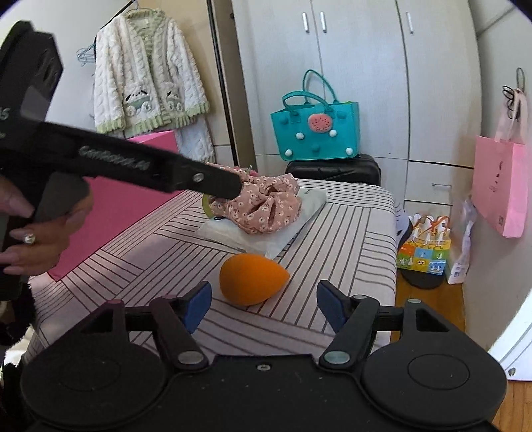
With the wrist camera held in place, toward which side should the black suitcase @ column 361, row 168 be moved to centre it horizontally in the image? Left.
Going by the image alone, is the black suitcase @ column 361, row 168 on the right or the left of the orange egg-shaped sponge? Right.
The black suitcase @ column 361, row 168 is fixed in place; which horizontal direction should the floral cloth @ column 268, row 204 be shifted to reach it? Right.
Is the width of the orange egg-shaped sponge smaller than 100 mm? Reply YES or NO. YES.
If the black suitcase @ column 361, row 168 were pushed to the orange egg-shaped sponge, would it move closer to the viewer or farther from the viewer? Closer.
